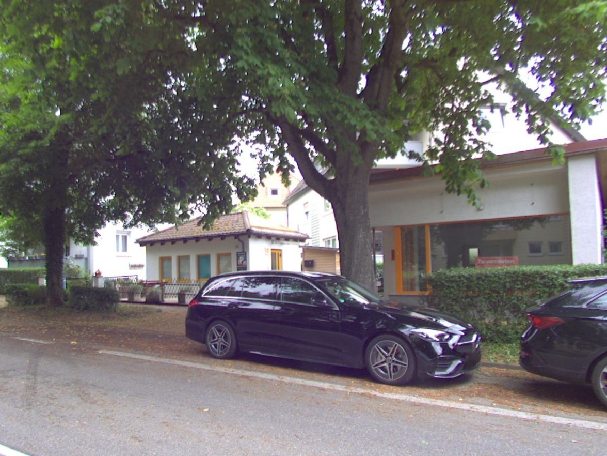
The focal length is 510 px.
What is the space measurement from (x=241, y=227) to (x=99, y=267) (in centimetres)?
956

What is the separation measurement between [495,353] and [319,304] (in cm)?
280

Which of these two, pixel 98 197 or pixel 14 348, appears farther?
pixel 98 197

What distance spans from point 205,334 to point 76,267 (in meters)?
19.2

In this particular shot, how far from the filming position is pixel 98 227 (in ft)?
60.9

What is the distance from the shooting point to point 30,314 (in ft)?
49.7

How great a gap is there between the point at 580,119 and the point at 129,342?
890 centimetres

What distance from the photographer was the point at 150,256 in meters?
23.6

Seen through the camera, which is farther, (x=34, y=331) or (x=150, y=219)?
(x=150, y=219)

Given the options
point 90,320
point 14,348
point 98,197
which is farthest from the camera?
point 98,197

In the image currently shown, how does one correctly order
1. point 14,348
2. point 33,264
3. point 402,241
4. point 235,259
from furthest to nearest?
point 33,264
point 235,259
point 402,241
point 14,348

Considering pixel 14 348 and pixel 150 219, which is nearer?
pixel 14 348

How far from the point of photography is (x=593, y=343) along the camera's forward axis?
19.7 feet

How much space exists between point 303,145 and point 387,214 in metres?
5.30

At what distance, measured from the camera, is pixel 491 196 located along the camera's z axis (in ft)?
47.2

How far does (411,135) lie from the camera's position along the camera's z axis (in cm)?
1013

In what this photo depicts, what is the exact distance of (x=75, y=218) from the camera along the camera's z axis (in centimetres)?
1837

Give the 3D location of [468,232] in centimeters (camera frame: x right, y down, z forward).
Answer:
(569, 18, 1934)

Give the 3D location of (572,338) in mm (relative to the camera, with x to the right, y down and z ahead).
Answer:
(2813, 1161, 5965)

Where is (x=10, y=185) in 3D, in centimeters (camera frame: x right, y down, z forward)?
(-700, -101, 1149)

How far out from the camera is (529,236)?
1844 centimetres

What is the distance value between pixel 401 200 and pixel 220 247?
893 cm

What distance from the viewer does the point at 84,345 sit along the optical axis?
373 inches
